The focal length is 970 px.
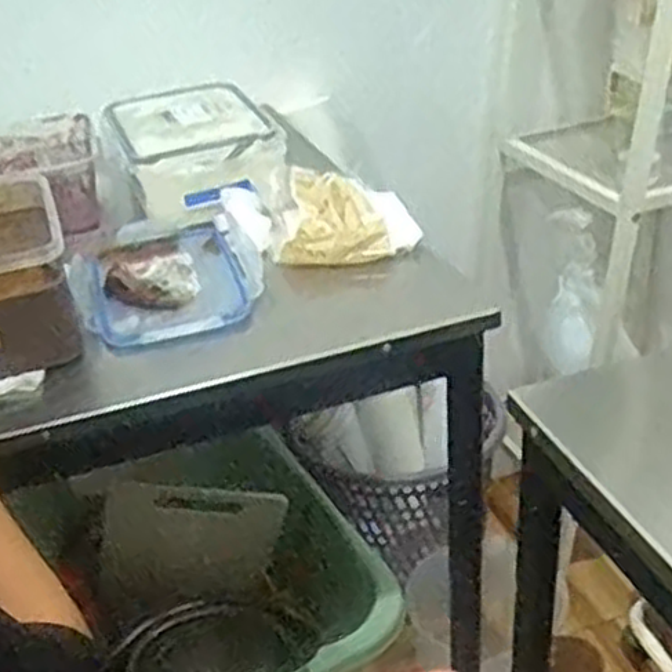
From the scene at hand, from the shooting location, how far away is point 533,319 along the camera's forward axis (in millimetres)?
1654

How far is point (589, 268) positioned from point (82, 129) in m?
0.70

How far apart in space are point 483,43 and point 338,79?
24.2 centimetres

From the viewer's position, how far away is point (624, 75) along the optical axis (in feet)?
4.85

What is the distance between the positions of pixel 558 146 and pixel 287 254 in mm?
736

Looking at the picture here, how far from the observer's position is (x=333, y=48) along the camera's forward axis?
1.35 metres

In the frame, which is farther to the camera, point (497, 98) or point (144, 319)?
point (497, 98)

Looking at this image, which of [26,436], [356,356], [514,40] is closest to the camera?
[26,436]

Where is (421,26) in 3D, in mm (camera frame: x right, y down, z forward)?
(119, -425, 1430)

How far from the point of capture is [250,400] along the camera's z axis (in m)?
0.76

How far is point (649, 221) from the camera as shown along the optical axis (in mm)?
1548

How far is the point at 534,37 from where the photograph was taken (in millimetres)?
1491

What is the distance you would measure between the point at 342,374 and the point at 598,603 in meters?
0.92

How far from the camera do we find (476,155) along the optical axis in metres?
1.54

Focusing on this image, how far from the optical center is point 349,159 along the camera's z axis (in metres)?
1.44

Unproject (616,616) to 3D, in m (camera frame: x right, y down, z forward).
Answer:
(0.450, 0.449, 1.519)

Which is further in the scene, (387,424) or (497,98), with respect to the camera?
(497,98)

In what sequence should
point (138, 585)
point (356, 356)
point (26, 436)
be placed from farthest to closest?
point (138, 585)
point (356, 356)
point (26, 436)

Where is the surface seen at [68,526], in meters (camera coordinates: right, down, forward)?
(-0.351, 0.250, 1.252)

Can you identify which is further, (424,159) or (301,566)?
(424,159)

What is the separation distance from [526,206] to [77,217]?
2.719 ft

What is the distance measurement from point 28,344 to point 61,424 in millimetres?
291

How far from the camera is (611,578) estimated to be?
159.7 centimetres
